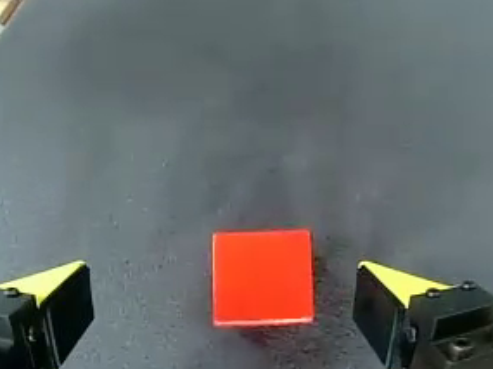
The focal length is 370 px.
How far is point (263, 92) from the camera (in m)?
0.163
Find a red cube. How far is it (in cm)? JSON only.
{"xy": [262, 265], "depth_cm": 10.6}
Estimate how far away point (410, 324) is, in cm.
6.5
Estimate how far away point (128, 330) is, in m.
0.125
